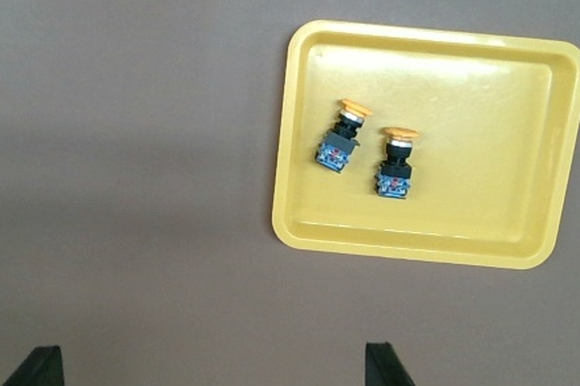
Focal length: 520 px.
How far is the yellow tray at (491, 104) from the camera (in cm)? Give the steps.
True size ≈ 33.4 cm
Opposite edges: (281, 132), (571, 157)
Size in pixels = √((571 − 281)² + (157 − 132)²) = 291 px
Distance from the camera = focal length × true size / size in pixels = 520 × 33.4 / 291 = 59.7 cm
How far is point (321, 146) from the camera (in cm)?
58.7
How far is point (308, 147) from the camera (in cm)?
61.4
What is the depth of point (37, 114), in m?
0.619
